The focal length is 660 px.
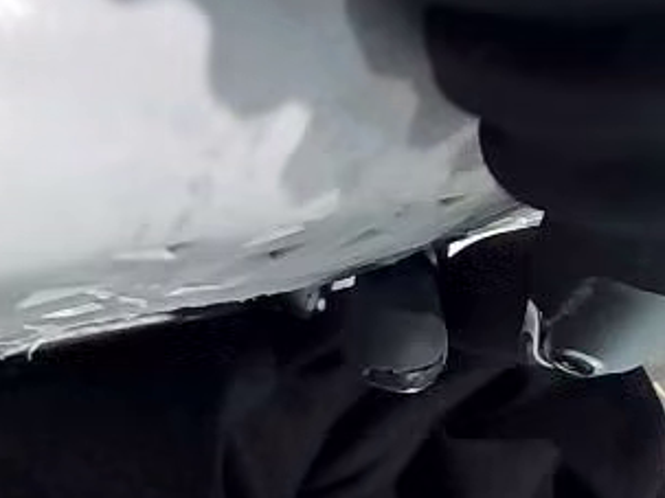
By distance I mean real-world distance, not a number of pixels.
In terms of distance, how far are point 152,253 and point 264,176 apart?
0.046 feet

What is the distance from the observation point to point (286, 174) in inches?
2.60

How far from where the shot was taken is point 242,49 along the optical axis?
0.184 ft

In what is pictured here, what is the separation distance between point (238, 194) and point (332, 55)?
0.052 ft

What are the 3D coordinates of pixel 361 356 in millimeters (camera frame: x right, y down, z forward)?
(5, 18, 110)

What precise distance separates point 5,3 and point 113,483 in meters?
0.07

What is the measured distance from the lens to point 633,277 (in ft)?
0.25

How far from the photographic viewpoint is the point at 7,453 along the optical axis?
9.3cm

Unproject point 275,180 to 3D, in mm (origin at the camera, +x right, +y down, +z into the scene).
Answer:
(-6, -7, 66)

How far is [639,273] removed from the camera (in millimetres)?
75

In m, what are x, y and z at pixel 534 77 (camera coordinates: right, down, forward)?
(0.017, -0.014, 0.056)

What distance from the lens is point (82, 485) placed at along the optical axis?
0.10 metres

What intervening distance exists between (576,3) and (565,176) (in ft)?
0.06

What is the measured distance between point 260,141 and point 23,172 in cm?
2.1

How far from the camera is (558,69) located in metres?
0.06

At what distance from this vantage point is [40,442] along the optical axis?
9.5 centimetres

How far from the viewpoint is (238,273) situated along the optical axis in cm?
8.4
